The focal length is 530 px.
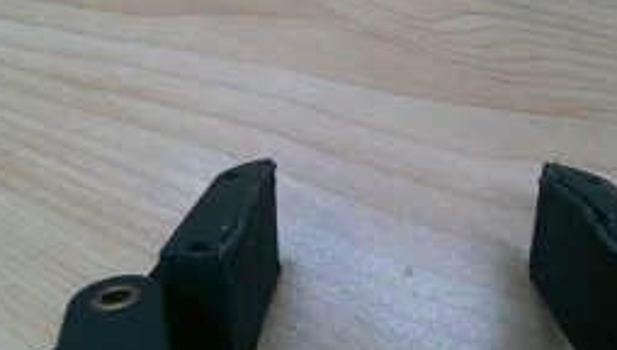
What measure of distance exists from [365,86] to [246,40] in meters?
0.038

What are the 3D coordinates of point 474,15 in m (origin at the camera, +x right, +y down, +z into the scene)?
(0.049, -0.047, 0.152)

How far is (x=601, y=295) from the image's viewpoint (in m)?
0.069

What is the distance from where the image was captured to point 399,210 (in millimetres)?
114

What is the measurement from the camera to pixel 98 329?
61 millimetres

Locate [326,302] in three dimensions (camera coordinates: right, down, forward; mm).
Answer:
(4, 25, 103)

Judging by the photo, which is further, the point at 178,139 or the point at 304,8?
the point at 304,8

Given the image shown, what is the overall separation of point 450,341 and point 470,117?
0.189ft

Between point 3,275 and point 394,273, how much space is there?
78 millimetres

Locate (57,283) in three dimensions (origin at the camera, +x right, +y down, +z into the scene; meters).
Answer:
(-0.049, 0.022, 0.110)

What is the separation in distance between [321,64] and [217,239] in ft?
0.280

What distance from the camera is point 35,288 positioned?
0.359 feet

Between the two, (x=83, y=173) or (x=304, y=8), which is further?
(x=304, y=8)

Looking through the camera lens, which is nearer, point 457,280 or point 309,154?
point 457,280

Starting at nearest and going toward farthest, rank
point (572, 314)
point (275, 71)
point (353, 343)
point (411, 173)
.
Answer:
point (572, 314) < point (353, 343) < point (411, 173) < point (275, 71)

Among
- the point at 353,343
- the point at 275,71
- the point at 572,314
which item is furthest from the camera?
the point at 275,71

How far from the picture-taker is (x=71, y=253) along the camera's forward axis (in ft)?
0.372

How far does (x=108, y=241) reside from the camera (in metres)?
0.115

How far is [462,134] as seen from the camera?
0.411 ft

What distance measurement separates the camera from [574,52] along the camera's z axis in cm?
14.0

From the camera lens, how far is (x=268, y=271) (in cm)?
9.2

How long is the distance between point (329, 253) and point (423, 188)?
0.088 ft

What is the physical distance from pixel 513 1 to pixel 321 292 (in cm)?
11.0
